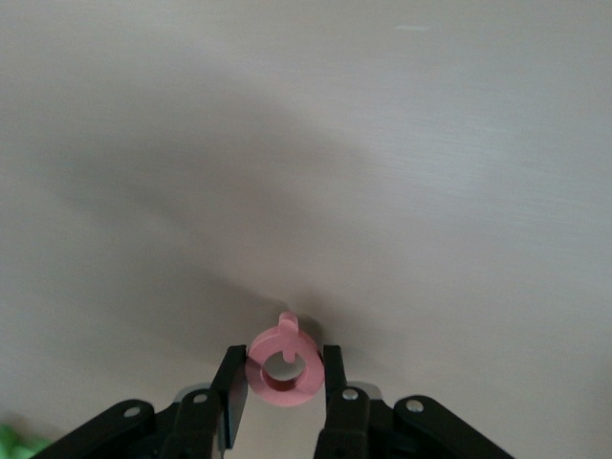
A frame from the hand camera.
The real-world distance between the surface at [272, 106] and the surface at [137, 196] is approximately 2.7 inches.
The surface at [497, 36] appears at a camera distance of 5.4 inches.
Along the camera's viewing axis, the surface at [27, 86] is 5.7 inches out.
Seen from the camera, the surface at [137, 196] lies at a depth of 6.1 inches.
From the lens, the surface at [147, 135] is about 5.9 inches away.
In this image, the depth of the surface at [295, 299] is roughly 6.4 inches.
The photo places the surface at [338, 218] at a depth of 6.1 inches.
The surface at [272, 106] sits 5.7 inches from the camera.
